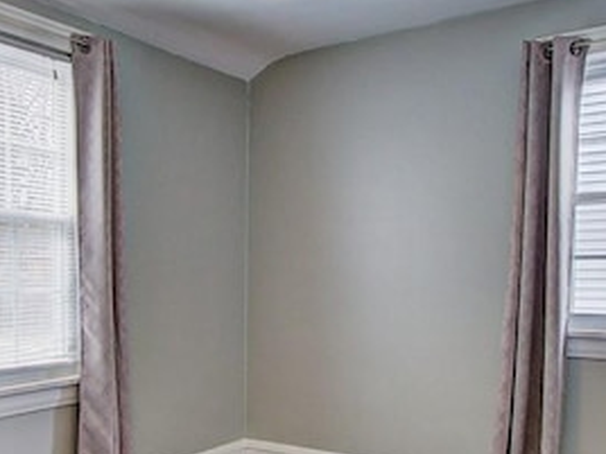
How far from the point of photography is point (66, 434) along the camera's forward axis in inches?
125

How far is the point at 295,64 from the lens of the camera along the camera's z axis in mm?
4181

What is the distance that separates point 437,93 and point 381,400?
1.65 m

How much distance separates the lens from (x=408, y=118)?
12.3 ft

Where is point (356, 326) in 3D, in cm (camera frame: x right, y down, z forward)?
(29, 55, 389)

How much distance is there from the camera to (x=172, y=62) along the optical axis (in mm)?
3843

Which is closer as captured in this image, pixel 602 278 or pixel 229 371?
pixel 602 278

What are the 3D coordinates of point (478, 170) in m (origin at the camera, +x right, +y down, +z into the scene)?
(0.86, -0.27, 3.54)

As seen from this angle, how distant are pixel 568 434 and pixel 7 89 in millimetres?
2914

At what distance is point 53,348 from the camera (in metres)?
3.15

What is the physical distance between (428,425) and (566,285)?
104 centimetres

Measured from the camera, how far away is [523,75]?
332cm

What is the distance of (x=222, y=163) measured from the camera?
4.15m

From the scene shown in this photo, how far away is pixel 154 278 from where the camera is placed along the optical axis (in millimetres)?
3684

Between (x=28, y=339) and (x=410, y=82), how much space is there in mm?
2282

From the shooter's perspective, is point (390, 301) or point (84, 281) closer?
point (84, 281)

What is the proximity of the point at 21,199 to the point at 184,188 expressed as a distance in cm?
102

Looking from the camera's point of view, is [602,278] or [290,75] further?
[290,75]

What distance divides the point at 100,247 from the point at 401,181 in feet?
5.22

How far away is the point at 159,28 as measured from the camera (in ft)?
12.0

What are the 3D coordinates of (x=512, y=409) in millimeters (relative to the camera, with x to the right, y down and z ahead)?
(951, 840, 3212)
